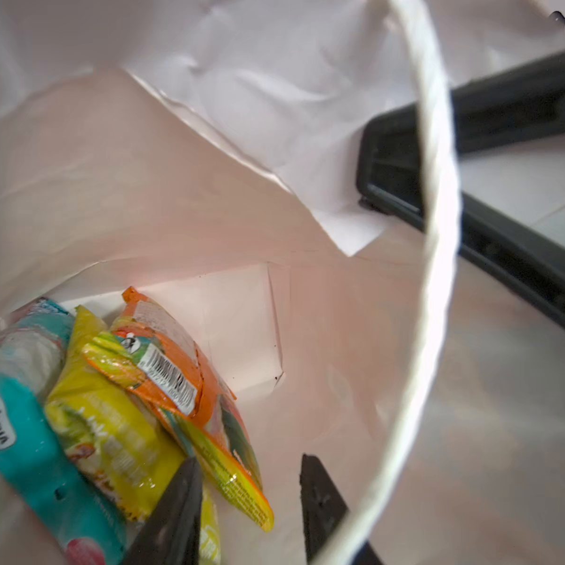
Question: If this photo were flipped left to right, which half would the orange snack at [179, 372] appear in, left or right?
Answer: right

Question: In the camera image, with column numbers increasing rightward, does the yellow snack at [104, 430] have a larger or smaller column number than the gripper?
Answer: smaller

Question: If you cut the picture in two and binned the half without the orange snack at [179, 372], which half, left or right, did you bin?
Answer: right

